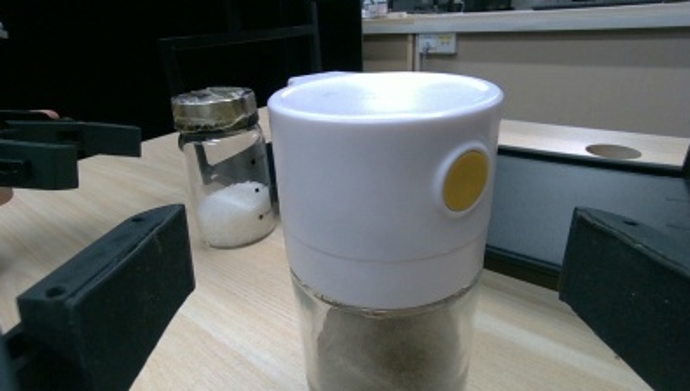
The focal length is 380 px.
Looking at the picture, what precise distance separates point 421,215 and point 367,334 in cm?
4.0

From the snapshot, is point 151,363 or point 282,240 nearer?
point 151,363

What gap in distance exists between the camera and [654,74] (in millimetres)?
1270

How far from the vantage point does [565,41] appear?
4.530ft

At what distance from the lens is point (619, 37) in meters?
1.287

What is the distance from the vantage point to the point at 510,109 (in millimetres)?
1592

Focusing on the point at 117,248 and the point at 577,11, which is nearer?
the point at 117,248

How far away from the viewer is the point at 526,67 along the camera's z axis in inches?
58.66

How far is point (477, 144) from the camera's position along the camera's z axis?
0.282ft

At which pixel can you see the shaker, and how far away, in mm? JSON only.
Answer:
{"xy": [386, 234], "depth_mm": 91}

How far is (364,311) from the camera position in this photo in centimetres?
10.3

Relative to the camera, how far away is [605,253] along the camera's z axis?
79mm

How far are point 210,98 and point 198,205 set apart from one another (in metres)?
0.084

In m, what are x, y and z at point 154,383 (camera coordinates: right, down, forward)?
(-0.095, 0.094, 0.189)

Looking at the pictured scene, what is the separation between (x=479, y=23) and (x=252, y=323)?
5.312 feet

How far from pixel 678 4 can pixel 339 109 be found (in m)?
1.617

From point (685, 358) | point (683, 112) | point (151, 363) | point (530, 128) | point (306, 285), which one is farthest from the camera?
point (683, 112)

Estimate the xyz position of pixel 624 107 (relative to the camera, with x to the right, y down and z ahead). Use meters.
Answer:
(0.996, -0.315, 1.357)
